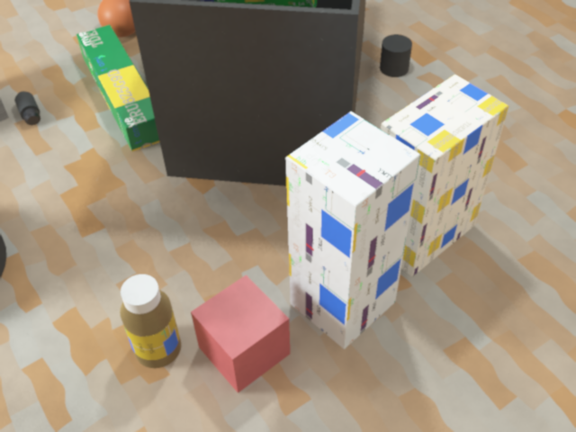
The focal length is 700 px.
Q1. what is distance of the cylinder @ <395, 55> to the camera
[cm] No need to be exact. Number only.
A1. 85

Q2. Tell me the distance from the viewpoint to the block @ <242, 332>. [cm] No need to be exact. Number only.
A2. 57

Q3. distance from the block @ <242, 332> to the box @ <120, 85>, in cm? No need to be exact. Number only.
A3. 39

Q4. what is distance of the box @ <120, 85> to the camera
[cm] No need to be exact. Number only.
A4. 82

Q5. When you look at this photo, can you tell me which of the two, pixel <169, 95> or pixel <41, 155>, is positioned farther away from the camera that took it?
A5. pixel <41, 155>

